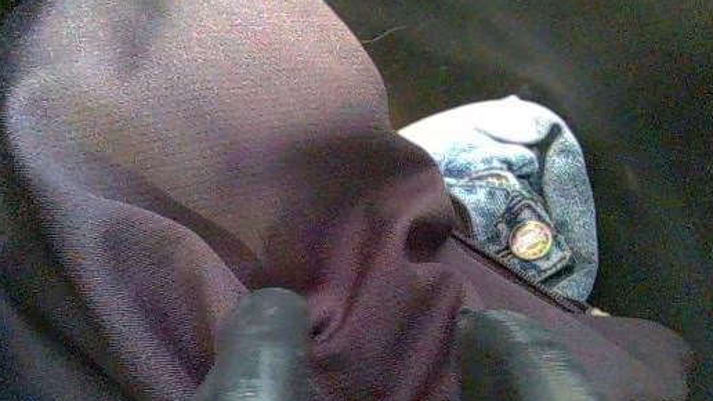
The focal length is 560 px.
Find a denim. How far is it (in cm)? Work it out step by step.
Pixel: (509, 155)
Endpoints: (467, 105), (592, 285)
Size in the image = √((592 − 467)² + (285 − 105)²) = 219 px
Actual size ≈ 10.4 cm
Distance = focal length × actual size / size in the image = 560 × 10.4 / 219 = 26.6 cm
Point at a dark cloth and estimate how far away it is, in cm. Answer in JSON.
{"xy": [188, 148], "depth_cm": 12.6}
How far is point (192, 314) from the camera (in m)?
0.108
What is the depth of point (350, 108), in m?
0.139
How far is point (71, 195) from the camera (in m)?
0.113
